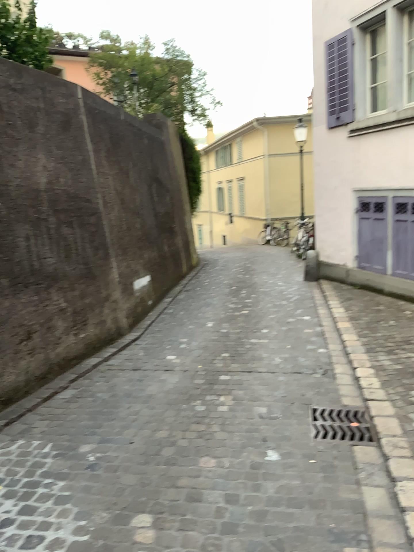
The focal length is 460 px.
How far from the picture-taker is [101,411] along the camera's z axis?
334 cm

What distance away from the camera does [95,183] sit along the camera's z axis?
16.4 ft

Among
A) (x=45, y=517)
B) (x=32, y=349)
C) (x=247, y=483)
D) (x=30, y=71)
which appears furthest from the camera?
(x=30, y=71)

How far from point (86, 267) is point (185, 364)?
4.70ft

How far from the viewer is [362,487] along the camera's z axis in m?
2.35

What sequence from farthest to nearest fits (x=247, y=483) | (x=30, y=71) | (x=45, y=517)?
(x=30, y=71)
(x=247, y=483)
(x=45, y=517)

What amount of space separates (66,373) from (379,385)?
2.62m

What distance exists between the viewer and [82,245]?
4648 millimetres

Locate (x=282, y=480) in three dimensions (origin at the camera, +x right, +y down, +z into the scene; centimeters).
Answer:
(39, 108, 242)

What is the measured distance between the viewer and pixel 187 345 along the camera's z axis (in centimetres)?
484

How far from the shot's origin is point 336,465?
254 centimetres

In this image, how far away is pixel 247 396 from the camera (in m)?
3.51

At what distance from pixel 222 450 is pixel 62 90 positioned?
11.9ft

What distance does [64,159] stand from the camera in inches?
177

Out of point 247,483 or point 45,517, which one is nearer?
point 45,517

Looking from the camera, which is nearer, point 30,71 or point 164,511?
point 164,511

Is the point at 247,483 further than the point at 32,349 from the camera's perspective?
No

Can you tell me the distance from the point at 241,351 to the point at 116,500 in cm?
240

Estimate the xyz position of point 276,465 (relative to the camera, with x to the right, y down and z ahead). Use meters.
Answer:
(0.38, 1.06, 2.56)

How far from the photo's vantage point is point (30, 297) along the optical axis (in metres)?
3.81

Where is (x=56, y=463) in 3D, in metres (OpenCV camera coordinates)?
(-0.88, 1.09, 2.67)

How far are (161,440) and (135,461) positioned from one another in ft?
0.90

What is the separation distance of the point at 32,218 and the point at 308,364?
8.92 ft
